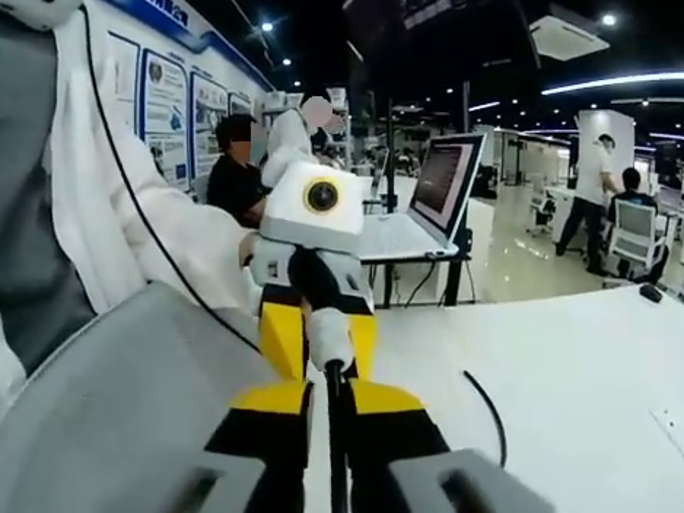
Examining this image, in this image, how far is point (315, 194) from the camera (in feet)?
0.745

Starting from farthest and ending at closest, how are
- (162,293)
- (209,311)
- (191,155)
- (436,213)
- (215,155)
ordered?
1. (215,155)
2. (191,155)
3. (436,213)
4. (209,311)
5. (162,293)

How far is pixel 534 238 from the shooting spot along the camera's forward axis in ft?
12.187

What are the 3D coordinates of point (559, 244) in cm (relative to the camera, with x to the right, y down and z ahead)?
(265.1, -11.7, 305.4)

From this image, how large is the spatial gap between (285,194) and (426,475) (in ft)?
0.670

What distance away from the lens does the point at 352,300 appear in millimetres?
206

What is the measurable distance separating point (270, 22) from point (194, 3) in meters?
1.405

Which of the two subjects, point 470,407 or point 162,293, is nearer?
point 162,293

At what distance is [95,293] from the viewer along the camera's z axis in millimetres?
198

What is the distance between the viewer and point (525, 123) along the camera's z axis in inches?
184.19

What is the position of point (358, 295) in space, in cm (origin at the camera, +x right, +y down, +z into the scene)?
(1.1, 2.7, 21.2)

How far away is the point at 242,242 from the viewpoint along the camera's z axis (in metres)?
0.288

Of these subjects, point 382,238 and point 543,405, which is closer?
point 543,405

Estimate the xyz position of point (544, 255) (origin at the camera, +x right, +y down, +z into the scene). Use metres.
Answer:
(2.419, 0.019, 3.084)

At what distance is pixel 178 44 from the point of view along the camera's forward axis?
6.012 ft

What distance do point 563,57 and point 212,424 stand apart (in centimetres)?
421.9

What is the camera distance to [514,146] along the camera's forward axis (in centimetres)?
474.9

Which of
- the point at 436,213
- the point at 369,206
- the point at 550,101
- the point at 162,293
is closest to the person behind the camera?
the point at 162,293

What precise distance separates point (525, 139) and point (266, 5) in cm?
486.2

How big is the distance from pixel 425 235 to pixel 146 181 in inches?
22.69

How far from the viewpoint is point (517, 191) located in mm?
4721

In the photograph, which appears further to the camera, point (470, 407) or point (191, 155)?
point (191, 155)

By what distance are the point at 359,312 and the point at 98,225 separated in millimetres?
240
